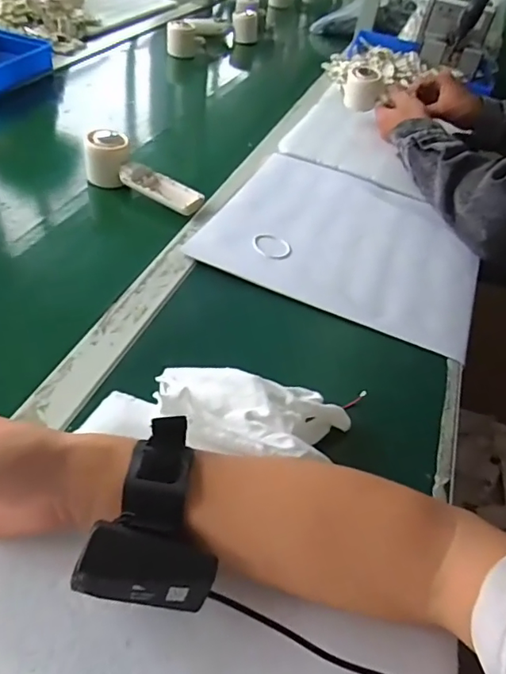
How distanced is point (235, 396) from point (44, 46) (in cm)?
77.6

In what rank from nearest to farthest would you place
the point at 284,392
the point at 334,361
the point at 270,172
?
1. the point at 284,392
2. the point at 334,361
3. the point at 270,172

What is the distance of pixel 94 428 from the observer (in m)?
0.36

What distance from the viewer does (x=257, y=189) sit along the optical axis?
68.8 centimetres

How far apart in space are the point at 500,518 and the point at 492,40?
1310 mm

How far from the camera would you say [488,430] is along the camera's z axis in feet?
2.93

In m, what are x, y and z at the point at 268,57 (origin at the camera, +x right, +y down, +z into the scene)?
(0.049, -0.891, 1.618)

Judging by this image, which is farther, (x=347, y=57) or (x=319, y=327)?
(x=347, y=57)

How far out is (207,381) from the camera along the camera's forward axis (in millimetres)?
411

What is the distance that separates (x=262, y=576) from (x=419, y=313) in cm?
36.1

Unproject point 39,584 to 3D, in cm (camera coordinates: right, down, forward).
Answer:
(-12.0, 13.9, 28.6)

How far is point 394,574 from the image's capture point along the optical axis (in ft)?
0.89

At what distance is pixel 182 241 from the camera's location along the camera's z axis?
58.3 centimetres

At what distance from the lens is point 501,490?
2.819 feet

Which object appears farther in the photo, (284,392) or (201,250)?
(201,250)

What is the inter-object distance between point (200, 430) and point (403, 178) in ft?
1.83

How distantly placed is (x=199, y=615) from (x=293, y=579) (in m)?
0.06

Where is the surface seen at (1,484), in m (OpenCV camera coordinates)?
(-0.136, 0.080, 0.276)

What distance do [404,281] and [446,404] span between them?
0.579ft

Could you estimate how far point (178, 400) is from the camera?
37.8cm

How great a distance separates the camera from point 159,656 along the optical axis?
0.27 metres

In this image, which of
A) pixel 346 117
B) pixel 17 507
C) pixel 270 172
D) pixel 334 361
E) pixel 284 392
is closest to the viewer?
pixel 17 507
